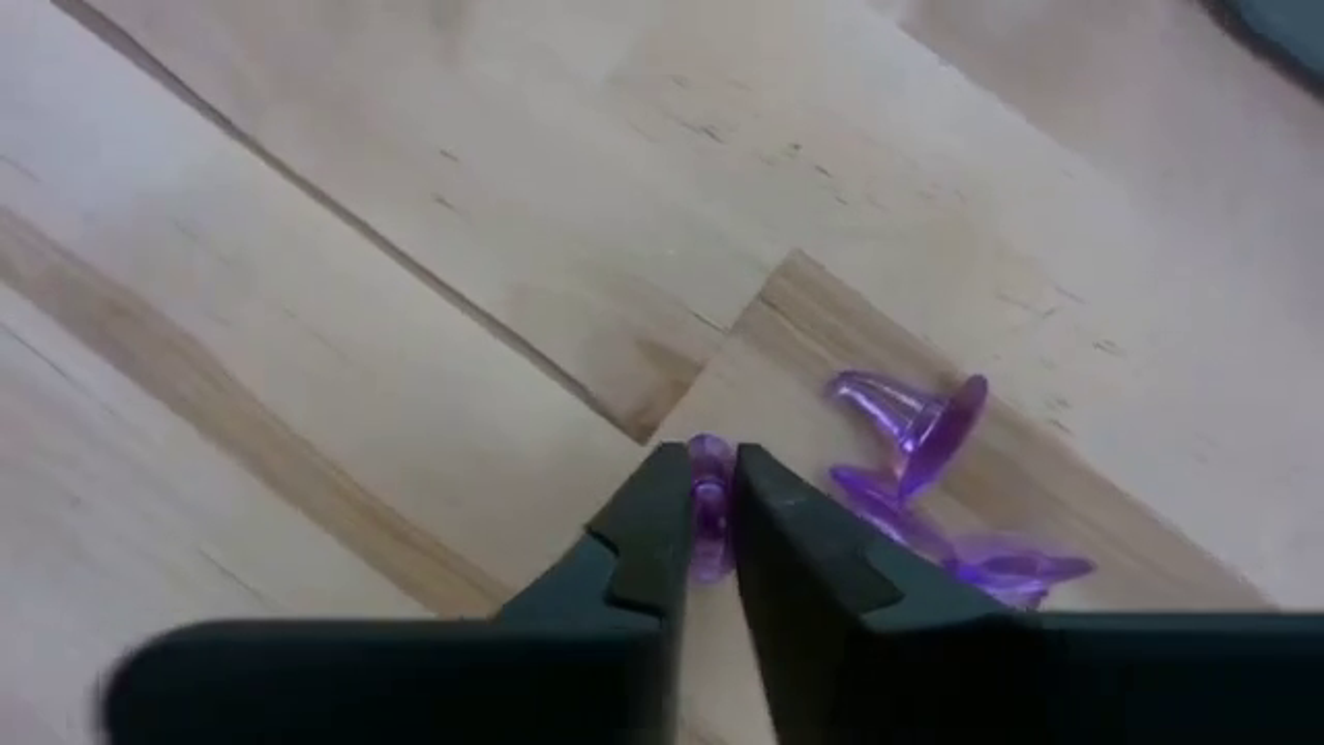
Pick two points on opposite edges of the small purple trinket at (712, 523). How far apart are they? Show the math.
Physical size ~ 2.4 cm
Endpoints: (712, 435), (712, 580)
Size in the image = 580 - 435 = 145 px
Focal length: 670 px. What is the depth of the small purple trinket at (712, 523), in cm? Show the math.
Distance from the camera = focal length * physical size / size in the image = 670 * 2.4 / 145 = 11.1 cm
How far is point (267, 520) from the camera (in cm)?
11.5
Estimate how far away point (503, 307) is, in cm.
11.8
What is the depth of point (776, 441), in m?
0.12
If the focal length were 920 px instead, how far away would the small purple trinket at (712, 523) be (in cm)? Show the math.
Distance from the camera = focal length * physical size / size in the image = 920 * 2.4 / 145 = 15.2 cm
